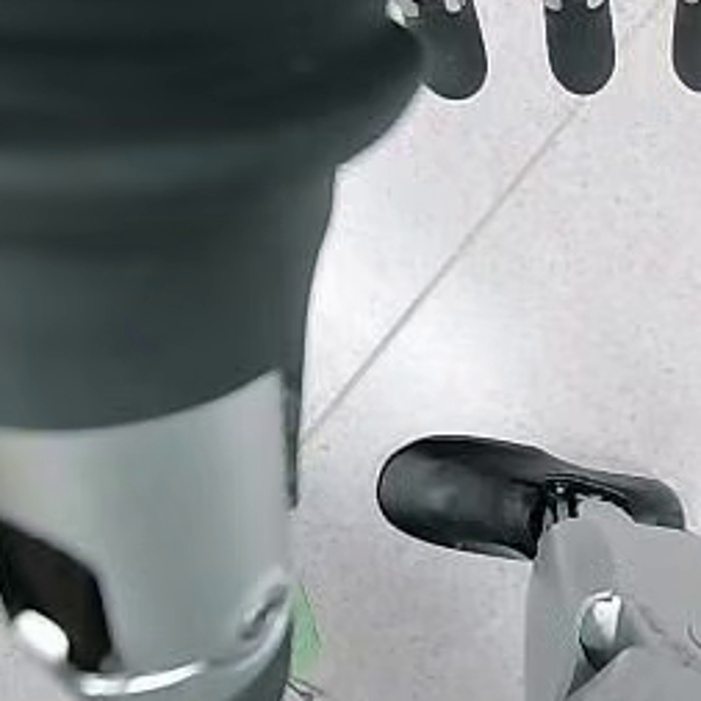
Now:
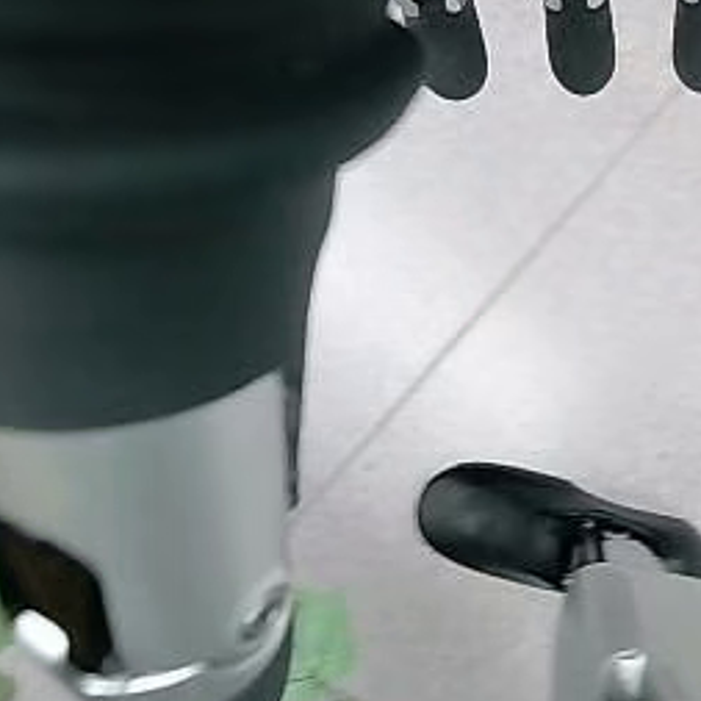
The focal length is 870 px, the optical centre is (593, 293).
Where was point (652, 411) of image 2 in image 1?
[618, 370]
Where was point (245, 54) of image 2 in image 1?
on the gripper
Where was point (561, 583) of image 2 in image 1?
[532, 548]
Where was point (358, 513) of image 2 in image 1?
[317, 495]
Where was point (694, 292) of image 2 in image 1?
[653, 245]
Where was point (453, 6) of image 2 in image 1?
on the gripper
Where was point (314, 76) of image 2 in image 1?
on the gripper
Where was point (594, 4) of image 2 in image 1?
on the gripper
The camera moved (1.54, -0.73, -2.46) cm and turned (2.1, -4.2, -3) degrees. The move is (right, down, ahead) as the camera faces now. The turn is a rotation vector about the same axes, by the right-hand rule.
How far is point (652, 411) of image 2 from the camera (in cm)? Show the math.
Same point in image 1: (618, 370)
Lens distortion: small
Corrected for the turn = (618, 370) rotated by (-2.1, 4.2, 3) degrees = (677, 406)
Parallax in x = 677 - 652 = 25 px
Pixels from centre = 677 - 593 = 84 px
Depth = (focal length * move right - pixels from centre * move ahead) / parallax = (870 * 1.54 - 84 * (-2.46)) / 25 = (1339.8 - (-206.64)) / 25 = 1546.44 / 25 = 61.9 cm
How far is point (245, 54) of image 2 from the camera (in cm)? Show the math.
Same point in image 1: it moves with the camera, so can't triangulate
Depth ~ 5.4 cm
